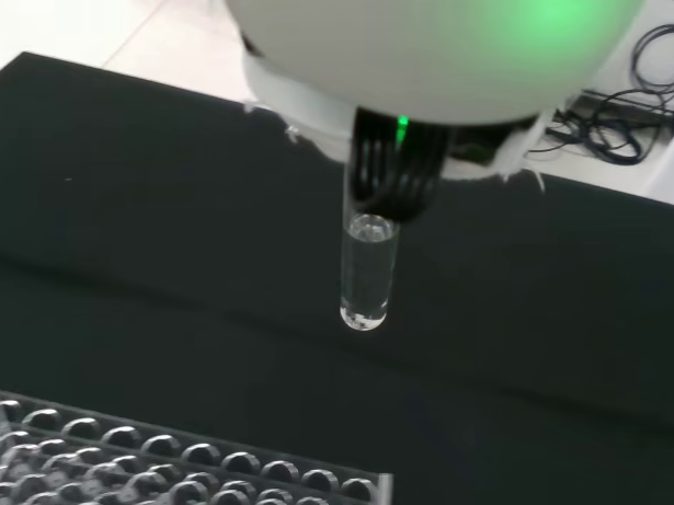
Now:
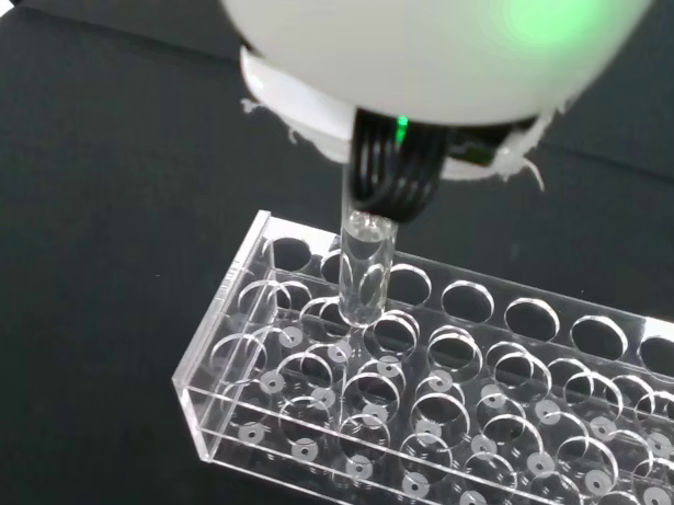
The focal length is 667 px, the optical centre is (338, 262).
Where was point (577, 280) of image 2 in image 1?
[236, 414]
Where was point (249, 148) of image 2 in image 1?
[6, 325]
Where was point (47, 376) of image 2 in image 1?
out of view
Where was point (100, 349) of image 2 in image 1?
out of view
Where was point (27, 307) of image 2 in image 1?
out of view
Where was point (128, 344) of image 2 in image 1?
out of view
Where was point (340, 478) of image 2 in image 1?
out of view
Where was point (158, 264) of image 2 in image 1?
out of view
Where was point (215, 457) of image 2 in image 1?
out of view
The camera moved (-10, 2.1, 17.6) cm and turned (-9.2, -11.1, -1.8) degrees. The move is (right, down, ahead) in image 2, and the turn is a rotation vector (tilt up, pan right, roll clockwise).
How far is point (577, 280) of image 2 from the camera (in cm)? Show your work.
Same point in image 1: (236, 414)
Lens distortion: small
Without the rotation = (236, 414) rotated by (9.2, 11.1, 1.8) degrees = (364, 302)
Disparity in x = 364 − 577 = -213 px
Pixels from centre = 364 − 338 = 26 px
Depth = (focal length × move right − pixels from centre × move ahead) / disparity = (667 × (-10) − 26 × 17.6) / (-213) = (-6670 − 457.6) / (-213) = -7127.6 / (-213) = 33.5 cm
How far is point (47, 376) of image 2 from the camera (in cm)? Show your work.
Same point in image 1: out of view, so can't triangulate
Depth ≈ 29.8 cm
